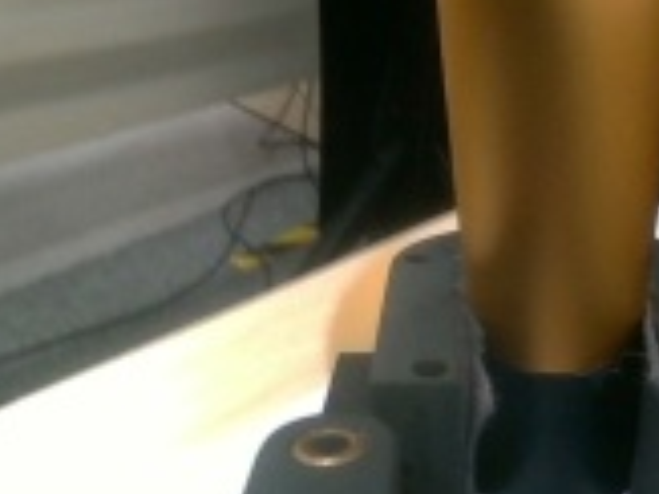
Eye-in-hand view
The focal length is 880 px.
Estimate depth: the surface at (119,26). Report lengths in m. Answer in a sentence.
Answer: It's roughly 1.56 metres from the lens.
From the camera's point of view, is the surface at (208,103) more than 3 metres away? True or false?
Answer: False.
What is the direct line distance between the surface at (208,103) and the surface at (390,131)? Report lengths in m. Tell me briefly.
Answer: Estimated: 0.43 metres.
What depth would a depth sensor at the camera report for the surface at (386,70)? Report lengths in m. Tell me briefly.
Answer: Around 1.44 metres.
